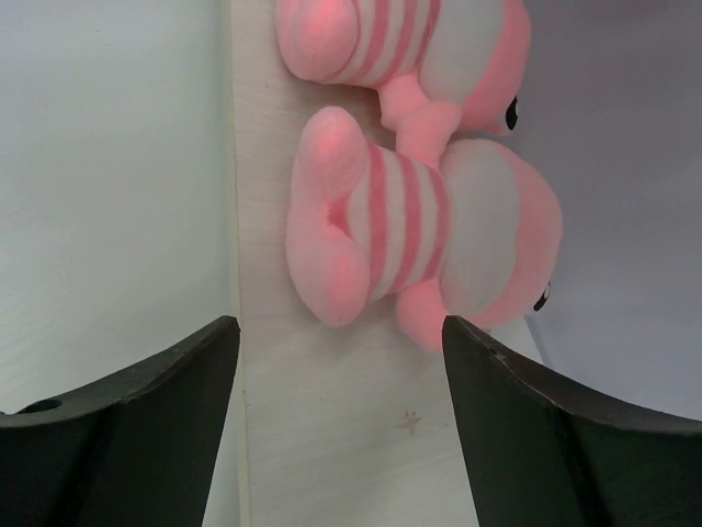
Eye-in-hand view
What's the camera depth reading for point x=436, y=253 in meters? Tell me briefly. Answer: Seen from the camera, point x=436, y=253 lies at a depth of 0.222m.
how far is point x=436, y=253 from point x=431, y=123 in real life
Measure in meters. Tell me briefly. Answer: Point x=436, y=253 lies at a distance from point x=431, y=123 of about 0.074m.
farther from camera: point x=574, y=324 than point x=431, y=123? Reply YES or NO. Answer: YES
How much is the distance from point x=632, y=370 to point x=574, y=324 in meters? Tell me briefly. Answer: Taking depth into account, point x=632, y=370 and point x=574, y=324 are 0.068m apart.
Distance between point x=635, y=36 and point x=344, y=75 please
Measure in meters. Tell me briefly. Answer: distance from point x=635, y=36 to point x=344, y=75 is roughly 0.236m
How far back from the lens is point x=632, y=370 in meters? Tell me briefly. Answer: Point x=632, y=370 is at a depth of 0.429m.
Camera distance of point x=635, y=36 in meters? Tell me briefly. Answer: The depth of point x=635, y=36 is 0.314m.
